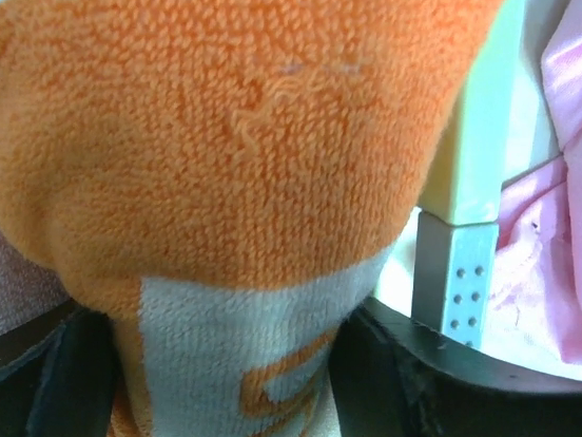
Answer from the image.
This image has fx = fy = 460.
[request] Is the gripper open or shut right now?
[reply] It's open at least partway, with its dark fingers apart and the cloth between them.
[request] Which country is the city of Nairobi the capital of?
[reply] Nairobi is the capital of Kenya.
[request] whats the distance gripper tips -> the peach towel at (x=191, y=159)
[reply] Approximately 8.2 centimetres
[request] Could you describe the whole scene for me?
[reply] A fuzzy orange cloth with a pale grey section fills much of the view, running down between two dark gripper fingers at the bottom. To its right are a long pale green and grey-blue object with small dots on its end and some crumpled pink fabric, on a whitish surface.
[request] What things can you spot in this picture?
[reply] I can see a fuzzy orange and pale grey cloth, a pale green and grey-blue object with small dots, some pink fabric, a bit of greyish material on the left, and dark gripper fingers.
